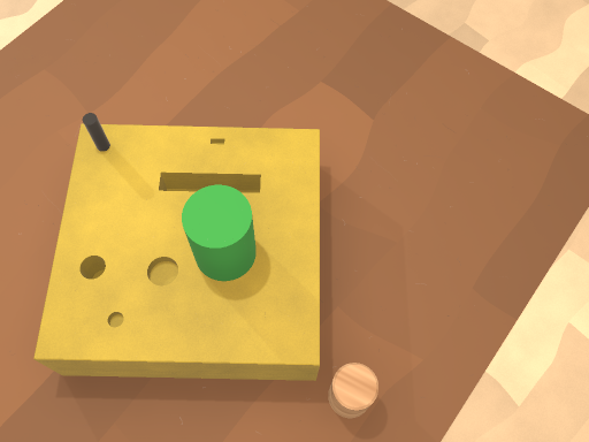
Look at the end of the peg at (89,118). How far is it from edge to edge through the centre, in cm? ~0.8 cm.
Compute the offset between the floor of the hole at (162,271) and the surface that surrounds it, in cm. ~0.7 cm.
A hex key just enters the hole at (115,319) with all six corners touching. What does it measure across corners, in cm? ~0.9 cm.
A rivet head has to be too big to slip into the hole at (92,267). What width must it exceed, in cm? ~1.5 cm.
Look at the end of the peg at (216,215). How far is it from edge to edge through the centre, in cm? ~3.6 cm.
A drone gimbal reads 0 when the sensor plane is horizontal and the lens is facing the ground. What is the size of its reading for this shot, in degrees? ~25°.
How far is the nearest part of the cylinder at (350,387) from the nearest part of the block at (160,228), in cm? ~0.9 cm.
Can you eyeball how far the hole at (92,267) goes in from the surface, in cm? ~2.3 cm.
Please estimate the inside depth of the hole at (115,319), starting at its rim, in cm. ~0.5 cm.
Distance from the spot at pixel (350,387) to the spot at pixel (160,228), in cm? ~14.2 cm.
